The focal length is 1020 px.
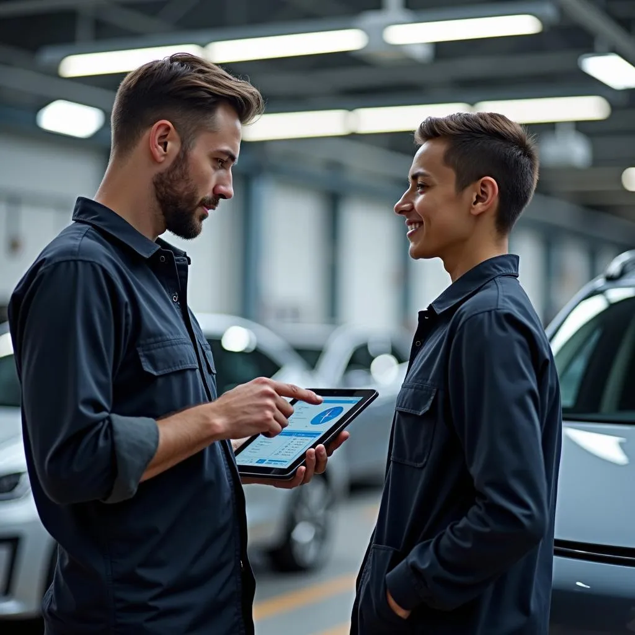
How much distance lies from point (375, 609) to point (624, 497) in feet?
3.53

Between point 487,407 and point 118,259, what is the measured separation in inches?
29.9

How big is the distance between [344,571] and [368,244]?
45.6 feet

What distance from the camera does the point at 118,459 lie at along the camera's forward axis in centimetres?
179

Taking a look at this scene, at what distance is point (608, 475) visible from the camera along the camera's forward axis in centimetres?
292

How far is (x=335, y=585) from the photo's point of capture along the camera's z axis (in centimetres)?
610

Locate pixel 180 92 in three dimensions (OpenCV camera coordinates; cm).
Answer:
(-28, -45, 205)

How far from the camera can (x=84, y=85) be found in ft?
43.0

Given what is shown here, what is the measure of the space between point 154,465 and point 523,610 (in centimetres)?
77

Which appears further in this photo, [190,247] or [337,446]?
[190,247]

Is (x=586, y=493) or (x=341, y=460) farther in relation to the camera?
(x=341, y=460)

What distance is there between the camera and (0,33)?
1165 cm

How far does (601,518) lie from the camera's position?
271 cm

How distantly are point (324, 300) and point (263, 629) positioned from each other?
44.4ft

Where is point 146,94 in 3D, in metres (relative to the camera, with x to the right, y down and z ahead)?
(-0.35, -0.45, 2.05)

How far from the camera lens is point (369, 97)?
12133 mm

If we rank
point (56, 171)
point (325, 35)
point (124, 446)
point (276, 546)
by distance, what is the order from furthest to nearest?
point (56, 171)
point (325, 35)
point (276, 546)
point (124, 446)

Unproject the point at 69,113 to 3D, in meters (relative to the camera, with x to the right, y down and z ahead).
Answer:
(-2.74, -2.25, 11.24)

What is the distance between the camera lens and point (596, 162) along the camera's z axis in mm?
19672

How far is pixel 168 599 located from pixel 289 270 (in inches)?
614

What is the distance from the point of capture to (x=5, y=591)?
4.46 meters

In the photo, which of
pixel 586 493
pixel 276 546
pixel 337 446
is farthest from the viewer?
pixel 276 546

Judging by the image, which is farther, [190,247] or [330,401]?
[190,247]
